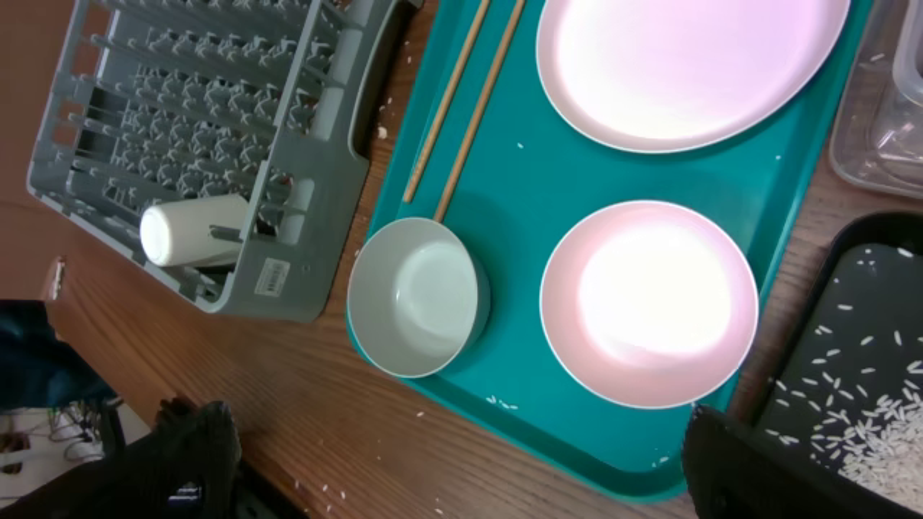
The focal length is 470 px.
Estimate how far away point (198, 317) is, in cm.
56.7
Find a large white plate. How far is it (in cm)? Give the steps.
Position in the image: (668, 72)
Opposite edges: (540, 76), (812, 76)
Apparent size = 812 - 540 = 272 px
Physical size ~ 16.6 cm
Distance from the camera = focal length * physical size / apparent size = 470 * 16.6 / 272 = 28.7 cm
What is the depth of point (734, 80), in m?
0.295
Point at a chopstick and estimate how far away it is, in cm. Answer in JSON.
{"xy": [443, 101], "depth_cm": 40.8}
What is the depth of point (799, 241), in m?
0.275
